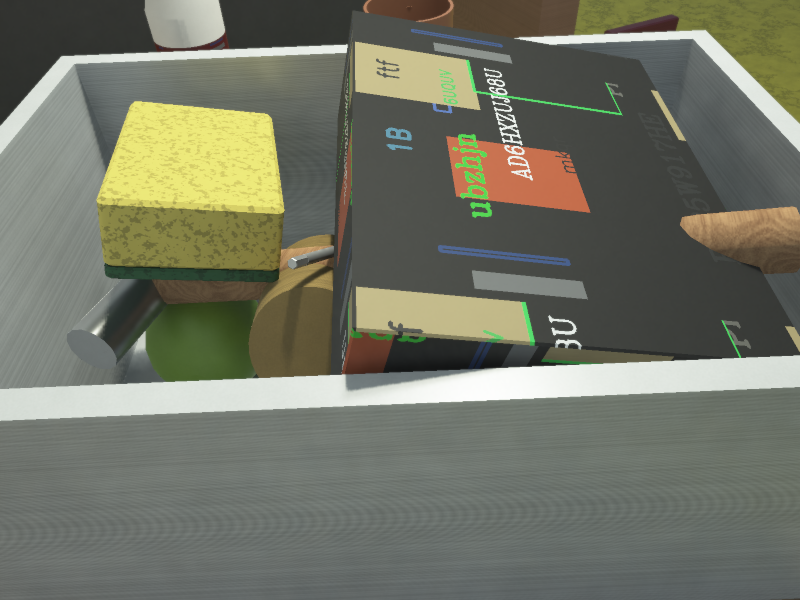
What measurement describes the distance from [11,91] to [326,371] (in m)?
0.692

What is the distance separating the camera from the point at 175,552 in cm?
24.0

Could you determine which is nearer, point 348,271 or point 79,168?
point 348,271

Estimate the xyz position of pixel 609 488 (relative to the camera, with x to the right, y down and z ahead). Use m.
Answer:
(0.073, 0.066, 0.215)

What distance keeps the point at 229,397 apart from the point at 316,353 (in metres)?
0.088

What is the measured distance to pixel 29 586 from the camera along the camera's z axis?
25.8cm

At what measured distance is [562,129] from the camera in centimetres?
26.6

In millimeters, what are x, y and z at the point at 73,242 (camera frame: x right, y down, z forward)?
(-183, -32, 345)

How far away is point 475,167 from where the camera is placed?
23.6cm

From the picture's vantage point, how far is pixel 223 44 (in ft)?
1.725

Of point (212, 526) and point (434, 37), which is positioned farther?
point (434, 37)

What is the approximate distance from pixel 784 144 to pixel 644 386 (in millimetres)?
170

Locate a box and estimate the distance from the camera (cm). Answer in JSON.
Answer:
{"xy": [523, 213], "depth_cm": 22.3}

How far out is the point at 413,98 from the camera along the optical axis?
259 millimetres

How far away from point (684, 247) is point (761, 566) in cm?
15.0

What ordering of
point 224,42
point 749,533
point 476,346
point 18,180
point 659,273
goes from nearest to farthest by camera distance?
point 476,346 < point 659,273 < point 749,533 < point 18,180 < point 224,42

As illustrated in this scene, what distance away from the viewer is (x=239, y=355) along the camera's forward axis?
1.156 feet

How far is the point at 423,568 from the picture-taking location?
0.258 m
